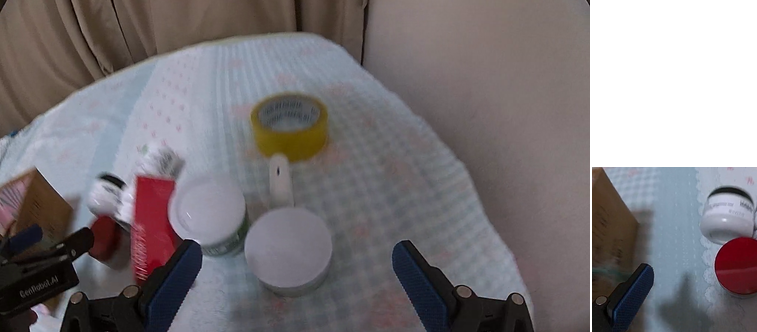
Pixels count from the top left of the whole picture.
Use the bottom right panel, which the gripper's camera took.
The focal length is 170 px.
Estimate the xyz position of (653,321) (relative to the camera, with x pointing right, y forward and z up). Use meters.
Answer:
(-0.026, 0.161, -0.075)

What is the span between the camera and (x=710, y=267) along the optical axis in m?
0.17

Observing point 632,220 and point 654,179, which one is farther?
point 654,179

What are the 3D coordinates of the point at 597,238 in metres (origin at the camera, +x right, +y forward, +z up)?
(-0.071, 0.138, 0.007)

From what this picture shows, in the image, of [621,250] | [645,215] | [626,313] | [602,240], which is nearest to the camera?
[626,313]

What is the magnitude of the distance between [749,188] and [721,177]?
4.8 cm

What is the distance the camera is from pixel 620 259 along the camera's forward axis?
0.582ft

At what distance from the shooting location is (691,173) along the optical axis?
24.2 centimetres

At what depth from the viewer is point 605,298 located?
3.29 inches

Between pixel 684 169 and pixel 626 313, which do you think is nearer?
pixel 626 313

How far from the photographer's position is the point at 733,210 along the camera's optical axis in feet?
0.49

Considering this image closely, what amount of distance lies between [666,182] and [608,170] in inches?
6.52

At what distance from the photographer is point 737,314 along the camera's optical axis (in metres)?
0.14

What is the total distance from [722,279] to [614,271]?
0.11 metres

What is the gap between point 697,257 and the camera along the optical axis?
0.18 m

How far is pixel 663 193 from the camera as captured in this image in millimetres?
239

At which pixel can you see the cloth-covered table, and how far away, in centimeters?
[670,167], 26.5 centimeters

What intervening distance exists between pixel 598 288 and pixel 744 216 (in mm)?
155
